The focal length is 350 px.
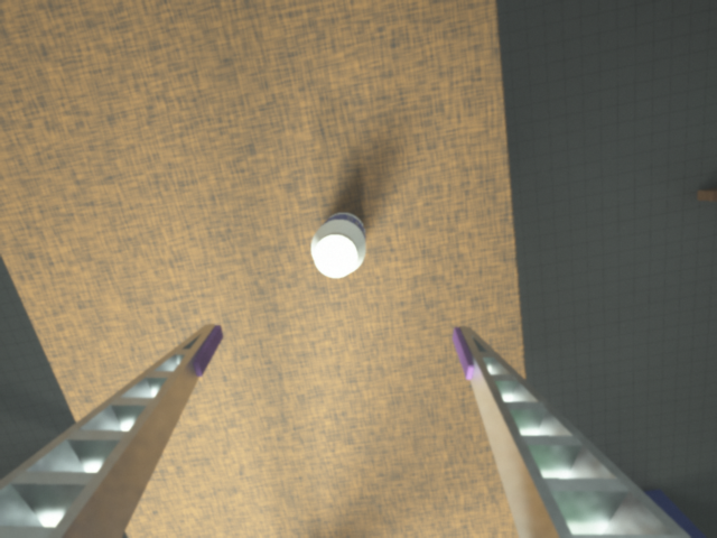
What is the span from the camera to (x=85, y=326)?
36.6 centimetres

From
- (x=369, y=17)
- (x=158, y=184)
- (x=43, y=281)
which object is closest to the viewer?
(x=369, y=17)

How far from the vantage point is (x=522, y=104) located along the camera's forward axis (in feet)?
3.798

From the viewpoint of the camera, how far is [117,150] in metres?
0.321

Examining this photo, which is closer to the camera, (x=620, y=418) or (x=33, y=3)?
(x=33, y=3)

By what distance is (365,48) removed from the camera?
29.8 centimetres

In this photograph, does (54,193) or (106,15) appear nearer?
(106,15)

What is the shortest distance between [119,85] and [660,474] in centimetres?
221.6

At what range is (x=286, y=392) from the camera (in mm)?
382

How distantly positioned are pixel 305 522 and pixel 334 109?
0.471 meters

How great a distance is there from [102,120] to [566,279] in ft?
4.677

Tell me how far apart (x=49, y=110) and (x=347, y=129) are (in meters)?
0.269

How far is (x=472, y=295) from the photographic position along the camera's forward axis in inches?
13.85

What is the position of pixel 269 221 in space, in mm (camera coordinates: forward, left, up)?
(336, 86, 46)

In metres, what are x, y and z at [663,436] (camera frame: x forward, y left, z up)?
(1.467, -1.289, -0.707)

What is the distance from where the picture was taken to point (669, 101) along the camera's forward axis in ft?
3.771

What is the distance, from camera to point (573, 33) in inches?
43.47
